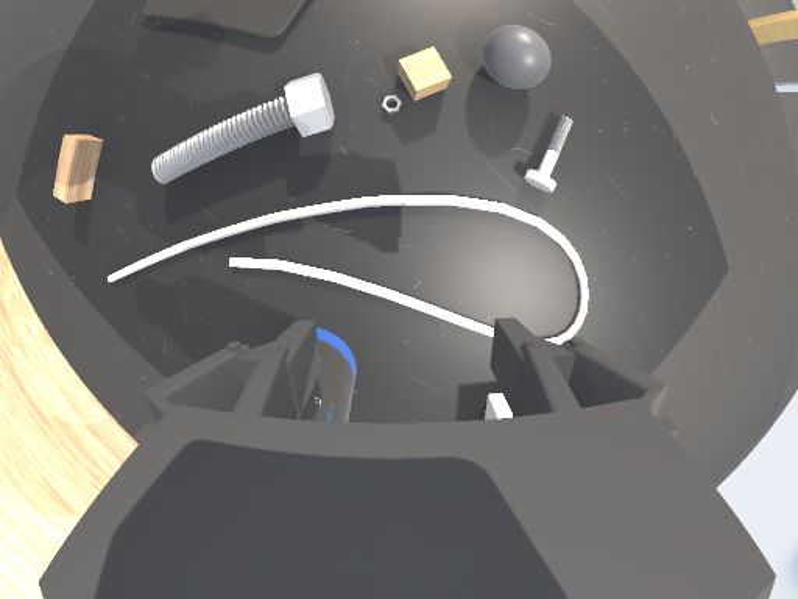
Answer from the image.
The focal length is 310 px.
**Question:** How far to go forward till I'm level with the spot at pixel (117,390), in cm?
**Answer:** about 7.7 centimeters

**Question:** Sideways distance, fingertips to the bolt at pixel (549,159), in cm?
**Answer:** right by 8.6 centimeters

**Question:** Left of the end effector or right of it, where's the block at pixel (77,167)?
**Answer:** left

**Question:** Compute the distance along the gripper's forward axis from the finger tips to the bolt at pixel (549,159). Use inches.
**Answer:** about 2.8 inches

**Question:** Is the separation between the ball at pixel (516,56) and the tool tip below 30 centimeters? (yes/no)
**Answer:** yes

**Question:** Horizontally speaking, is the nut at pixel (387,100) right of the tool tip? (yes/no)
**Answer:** no

